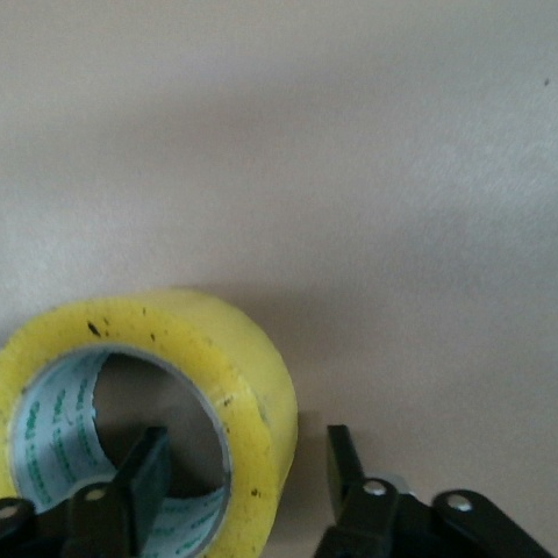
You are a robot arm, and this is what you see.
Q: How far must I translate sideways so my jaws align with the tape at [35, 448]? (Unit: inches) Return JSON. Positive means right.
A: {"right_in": -2.7}
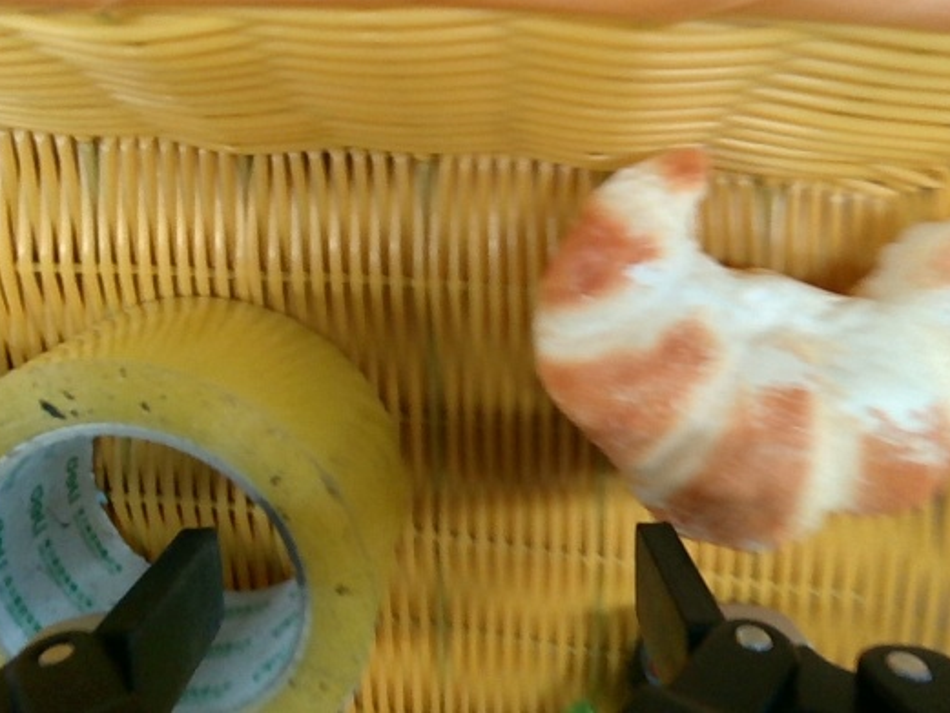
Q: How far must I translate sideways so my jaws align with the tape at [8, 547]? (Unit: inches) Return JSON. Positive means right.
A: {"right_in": -4.2}
